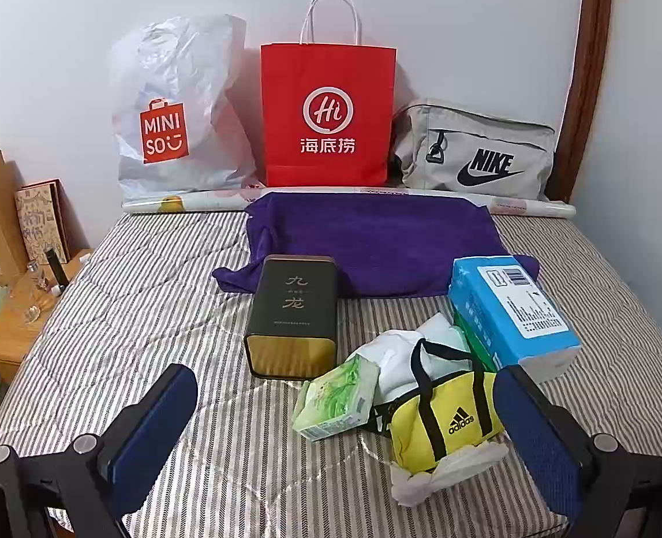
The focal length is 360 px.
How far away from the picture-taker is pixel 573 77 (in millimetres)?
615

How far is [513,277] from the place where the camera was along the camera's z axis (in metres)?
0.364

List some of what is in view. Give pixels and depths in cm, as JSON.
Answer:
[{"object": "red paper bag", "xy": [328, 119], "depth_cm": 57.1}, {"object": "dark tin", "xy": [293, 316], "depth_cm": 30.5}, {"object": "white Miniso bag", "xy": [179, 114], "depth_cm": 48.5}, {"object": "purple towel", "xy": [376, 241], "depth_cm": 51.8}, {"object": "rolled sheet", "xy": [191, 203], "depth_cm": 56.0}, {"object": "grey Nike bag", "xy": [479, 151], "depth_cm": 58.9}]

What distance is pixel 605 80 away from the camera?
21.57 inches

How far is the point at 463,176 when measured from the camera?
606 millimetres

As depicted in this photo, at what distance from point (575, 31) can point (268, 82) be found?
72.4 cm

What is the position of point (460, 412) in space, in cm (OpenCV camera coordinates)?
(10.1, 11.3, 24.9)

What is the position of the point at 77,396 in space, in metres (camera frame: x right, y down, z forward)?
(-0.263, 0.132, 0.280)

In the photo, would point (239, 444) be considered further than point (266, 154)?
No

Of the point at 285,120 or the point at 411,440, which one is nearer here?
the point at 411,440

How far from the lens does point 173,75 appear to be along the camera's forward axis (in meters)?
0.463

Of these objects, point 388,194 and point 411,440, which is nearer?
point 411,440

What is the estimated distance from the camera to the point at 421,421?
247mm

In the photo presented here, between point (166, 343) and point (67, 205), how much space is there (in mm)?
660

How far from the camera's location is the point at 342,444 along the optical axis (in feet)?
0.898

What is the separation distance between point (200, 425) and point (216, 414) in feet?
0.061

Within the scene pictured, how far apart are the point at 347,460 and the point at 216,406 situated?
12.6 cm

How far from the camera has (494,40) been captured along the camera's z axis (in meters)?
0.581
